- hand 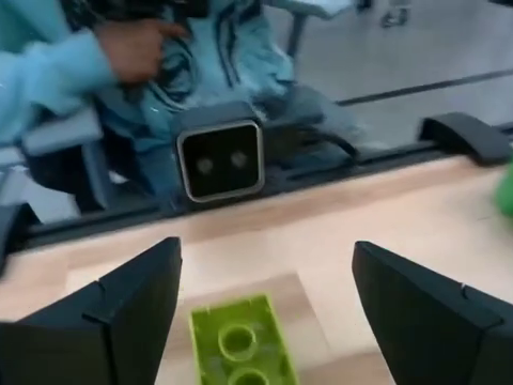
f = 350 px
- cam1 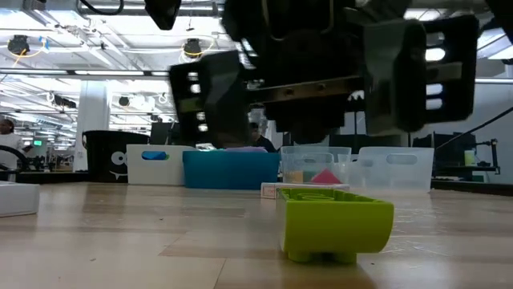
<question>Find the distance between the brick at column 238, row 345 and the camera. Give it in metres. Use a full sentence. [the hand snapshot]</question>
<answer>The camera's distance to the brick at column 238, row 345 comes out to 0.125 metres.</answer>
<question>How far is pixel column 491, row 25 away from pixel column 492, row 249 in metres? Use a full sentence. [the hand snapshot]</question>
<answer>Measured in 3D, the distance from pixel column 491, row 25 to pixel column 492, row 249 is 2.797 metres.</answer>
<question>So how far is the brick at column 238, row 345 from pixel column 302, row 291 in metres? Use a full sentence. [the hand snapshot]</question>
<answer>Measured in 3D, the distance from the brick at column 238, row 345 to pixel column 302, row 291 is 0.048 metres.</answer>
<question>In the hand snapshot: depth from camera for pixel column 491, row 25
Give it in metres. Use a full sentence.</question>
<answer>From the lens, pixel column 491, row 25 is about 2.334 metres away.</answer>
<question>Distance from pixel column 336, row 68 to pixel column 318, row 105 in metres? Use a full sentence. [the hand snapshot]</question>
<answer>The straight-line distance between pixel column 318, row 105 and pixel column 336, row 68 is 1.868 metres.</answer>
